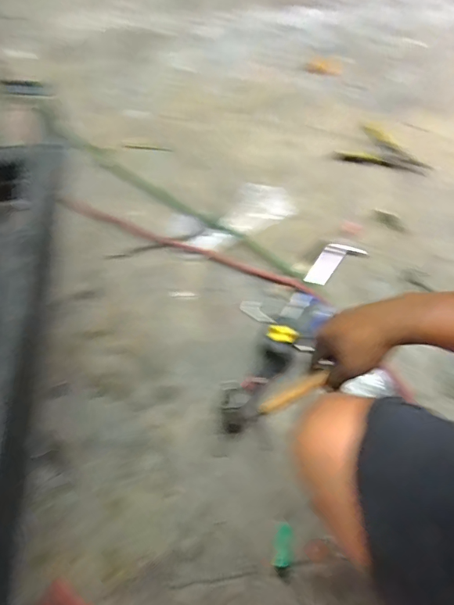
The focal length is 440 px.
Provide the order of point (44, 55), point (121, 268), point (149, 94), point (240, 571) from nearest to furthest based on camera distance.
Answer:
point (240, 571), point (121, 268), point (149, 94), point (44, 55)

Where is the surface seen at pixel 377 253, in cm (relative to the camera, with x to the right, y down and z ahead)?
(35.3, -11.5, 102.2)

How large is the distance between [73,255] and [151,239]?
7.33 inches

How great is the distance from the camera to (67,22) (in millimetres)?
1667

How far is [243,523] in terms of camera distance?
76.1 centimetres

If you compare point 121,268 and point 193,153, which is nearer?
point 121,268

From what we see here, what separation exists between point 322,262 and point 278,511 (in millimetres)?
543

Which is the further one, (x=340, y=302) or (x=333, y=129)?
(x=333, y=129)

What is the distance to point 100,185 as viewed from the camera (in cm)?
110.0

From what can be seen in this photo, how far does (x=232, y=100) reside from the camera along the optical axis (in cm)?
133.5

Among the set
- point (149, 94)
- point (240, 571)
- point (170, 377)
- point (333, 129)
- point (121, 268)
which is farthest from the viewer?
point (149, 94)

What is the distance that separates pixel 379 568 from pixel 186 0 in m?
2.028

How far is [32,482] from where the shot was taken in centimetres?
78.0

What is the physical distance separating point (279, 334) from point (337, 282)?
24.9 centimetres

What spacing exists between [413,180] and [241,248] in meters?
0.488

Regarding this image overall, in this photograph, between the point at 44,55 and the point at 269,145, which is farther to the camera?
the point at 44,55

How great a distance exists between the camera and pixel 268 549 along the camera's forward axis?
29.21 inches

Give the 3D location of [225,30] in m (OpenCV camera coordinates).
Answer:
(-0.007, -0.937, 1.498)

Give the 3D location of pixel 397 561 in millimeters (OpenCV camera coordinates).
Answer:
(168, 255, 429)

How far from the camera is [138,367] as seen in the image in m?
0.934

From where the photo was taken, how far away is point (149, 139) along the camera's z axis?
1.289 metres

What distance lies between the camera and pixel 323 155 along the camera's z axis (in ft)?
3.965

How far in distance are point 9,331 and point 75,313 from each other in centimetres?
42.4
